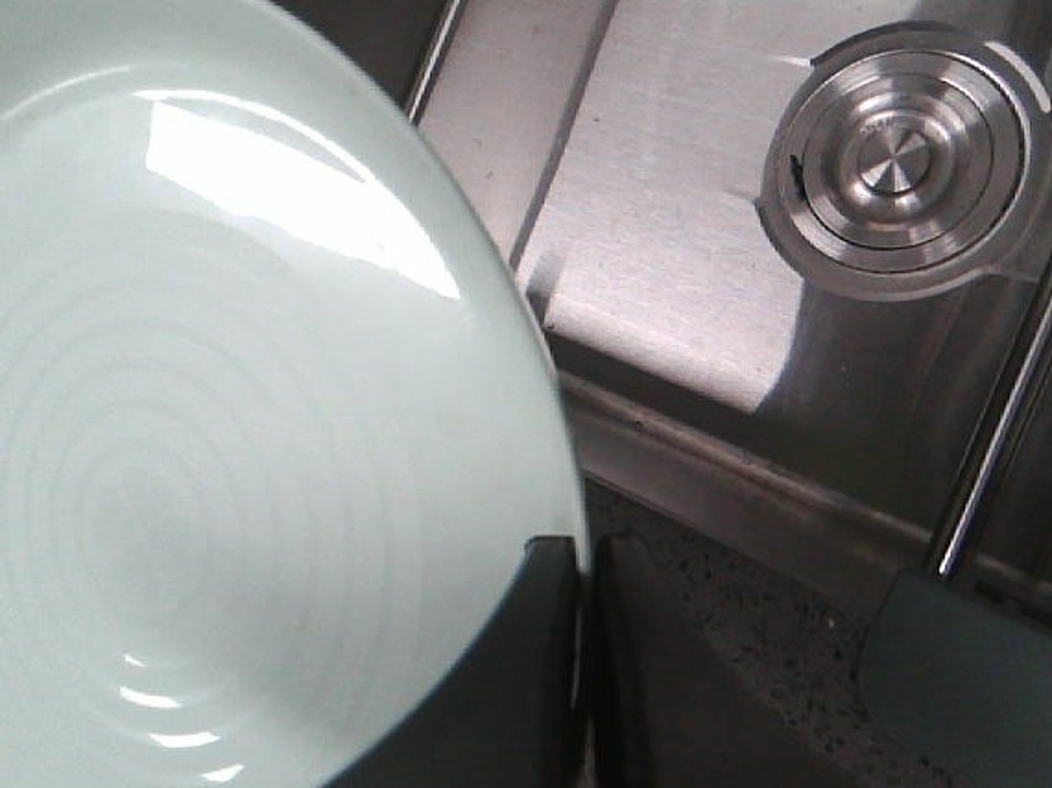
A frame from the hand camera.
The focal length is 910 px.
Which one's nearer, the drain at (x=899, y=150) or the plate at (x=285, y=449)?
The plate.
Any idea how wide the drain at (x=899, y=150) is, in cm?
11.0 cm.
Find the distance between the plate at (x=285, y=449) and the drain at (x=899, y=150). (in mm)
353 mm.
